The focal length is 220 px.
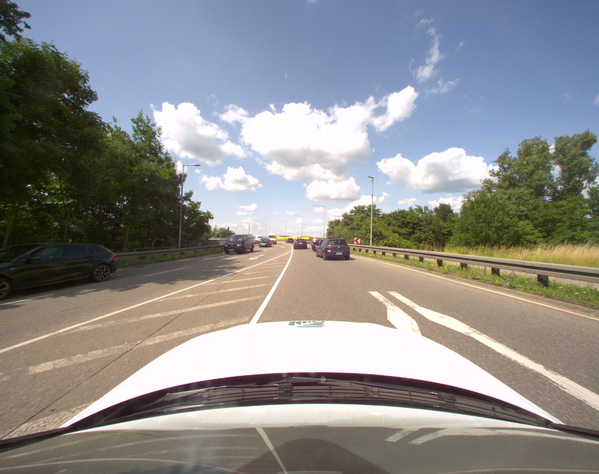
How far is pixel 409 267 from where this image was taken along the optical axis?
35.5ft

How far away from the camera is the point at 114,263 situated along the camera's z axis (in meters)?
8.99

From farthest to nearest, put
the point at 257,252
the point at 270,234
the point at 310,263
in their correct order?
the point at 270,234 > the point at 257,252 > the point at 310,263

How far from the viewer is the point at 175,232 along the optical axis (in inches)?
1058

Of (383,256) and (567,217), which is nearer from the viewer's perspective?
(383,256)

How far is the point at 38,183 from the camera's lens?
939 cm

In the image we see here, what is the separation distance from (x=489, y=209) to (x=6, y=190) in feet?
178

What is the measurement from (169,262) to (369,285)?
13.7 meters

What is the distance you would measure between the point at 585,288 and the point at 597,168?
60310 millimetres

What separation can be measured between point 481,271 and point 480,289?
1.61 meters

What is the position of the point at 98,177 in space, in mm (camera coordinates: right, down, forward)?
(-10229, -2861, 11183)

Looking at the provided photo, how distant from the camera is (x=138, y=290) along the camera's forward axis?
6.73 m

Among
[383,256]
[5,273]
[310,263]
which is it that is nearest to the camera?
[5,273]

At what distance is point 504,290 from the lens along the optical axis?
613 cm

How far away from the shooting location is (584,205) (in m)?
32.5

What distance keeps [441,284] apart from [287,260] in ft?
30.5

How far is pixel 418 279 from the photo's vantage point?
26.0 feet

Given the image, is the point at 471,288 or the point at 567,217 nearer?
the point at 471,288

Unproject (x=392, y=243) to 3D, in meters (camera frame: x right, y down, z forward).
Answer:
(13.41, 1.17, 33.92)

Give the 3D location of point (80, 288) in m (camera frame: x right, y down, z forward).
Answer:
(-7.28, 1.68, 7.31)

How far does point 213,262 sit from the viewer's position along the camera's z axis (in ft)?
48.3

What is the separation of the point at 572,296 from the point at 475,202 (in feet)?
153
